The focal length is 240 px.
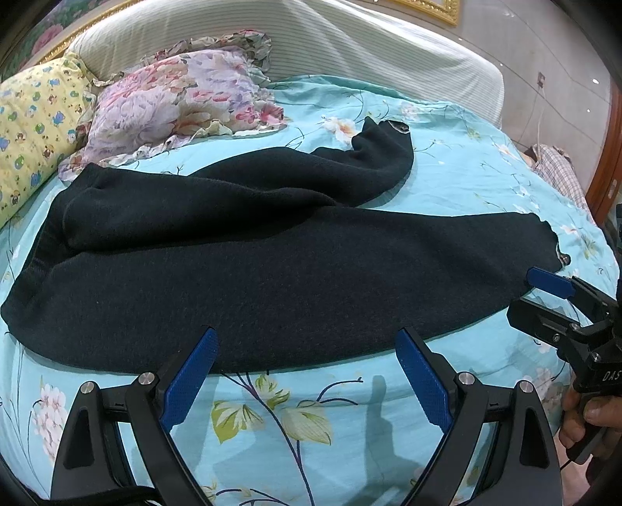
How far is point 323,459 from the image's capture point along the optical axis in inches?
3.88

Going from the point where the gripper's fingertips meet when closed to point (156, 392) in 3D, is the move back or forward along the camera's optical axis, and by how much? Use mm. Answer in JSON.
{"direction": "back", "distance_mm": 69}

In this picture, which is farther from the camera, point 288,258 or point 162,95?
point 162,95

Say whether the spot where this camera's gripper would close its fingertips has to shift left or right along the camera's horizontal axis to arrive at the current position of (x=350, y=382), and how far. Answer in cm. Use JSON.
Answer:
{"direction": "right", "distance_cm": 2.7}

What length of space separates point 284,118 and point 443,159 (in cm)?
32.1

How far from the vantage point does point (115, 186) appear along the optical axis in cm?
19.3

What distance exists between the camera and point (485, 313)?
0.519 ft

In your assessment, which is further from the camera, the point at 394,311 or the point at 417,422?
the point at 394,311

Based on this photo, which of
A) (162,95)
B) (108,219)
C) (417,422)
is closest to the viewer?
(417,422)

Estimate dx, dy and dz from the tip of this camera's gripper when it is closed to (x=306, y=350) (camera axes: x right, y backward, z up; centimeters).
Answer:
(0.1, -0.9, -1.9)

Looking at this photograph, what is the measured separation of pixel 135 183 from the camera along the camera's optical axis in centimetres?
19.7

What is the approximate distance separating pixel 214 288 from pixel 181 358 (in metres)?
0.083

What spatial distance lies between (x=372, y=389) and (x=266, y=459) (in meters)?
0.075

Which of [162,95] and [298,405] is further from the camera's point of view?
[162,95]

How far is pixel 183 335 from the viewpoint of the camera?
134mm

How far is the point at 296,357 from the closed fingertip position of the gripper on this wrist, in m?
0.024

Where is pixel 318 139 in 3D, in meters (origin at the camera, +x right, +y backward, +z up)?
(0.022, -0.362, 0.202)

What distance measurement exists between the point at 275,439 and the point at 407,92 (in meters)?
0.754

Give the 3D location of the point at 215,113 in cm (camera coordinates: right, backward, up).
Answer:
(-16.3, -34.9, 26.6)

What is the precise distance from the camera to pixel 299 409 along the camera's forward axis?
0.117 metres

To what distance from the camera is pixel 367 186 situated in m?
0.251

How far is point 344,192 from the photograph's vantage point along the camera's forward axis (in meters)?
0.241

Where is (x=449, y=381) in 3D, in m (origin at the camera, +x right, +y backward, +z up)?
(0.052, -0.067, -0.043)

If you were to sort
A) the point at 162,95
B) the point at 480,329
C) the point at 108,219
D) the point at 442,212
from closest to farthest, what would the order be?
the point at 480,329, the point at 108,219, the point at 442,212, the point at 162,95

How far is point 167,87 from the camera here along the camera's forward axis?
0.999 feet

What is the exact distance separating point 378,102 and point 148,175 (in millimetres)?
527

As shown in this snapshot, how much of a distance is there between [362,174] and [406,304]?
155 mm
